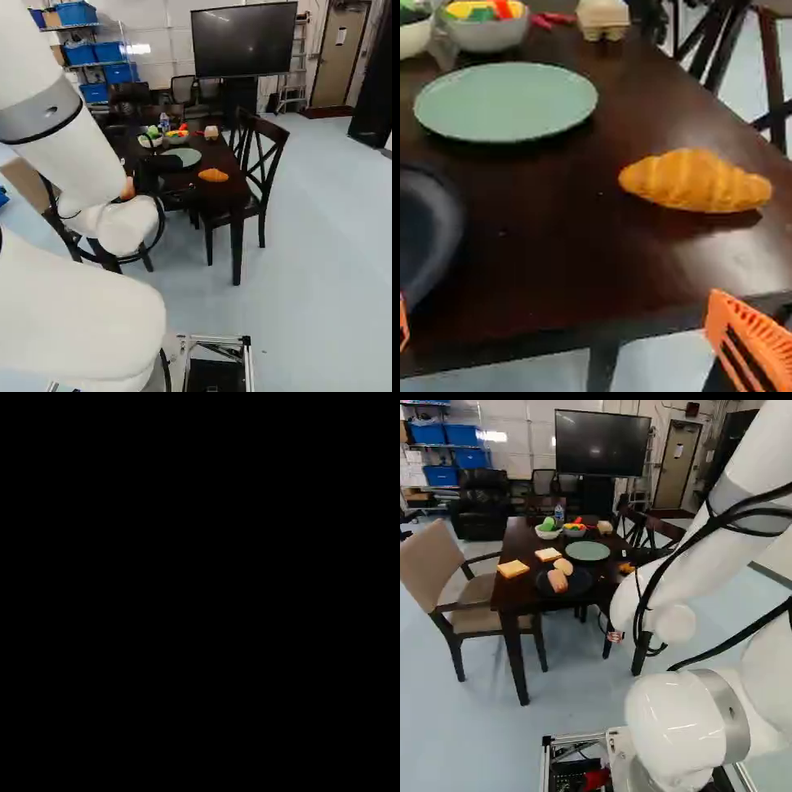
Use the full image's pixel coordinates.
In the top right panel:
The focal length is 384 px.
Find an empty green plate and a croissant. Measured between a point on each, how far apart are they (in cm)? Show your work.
Empty green plate: at (508, 103), depth: about 53.9 cm
Croissant: at (693, 182), depth: about 35.1 cm
Offset across the image: about 23.2 cm
Depth offset = 53.9 - 35.1 = 18.8 cm
Straight-line distance = sqrt(offset across the image^2 + depth offset^2) = sqrt(23.2^2 + 18.8^2) = 29.9 cm
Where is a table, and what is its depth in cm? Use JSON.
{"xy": [550, 219], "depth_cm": 36.2}
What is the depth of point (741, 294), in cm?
28.5
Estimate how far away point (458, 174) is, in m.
0.411
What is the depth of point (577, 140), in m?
0.476
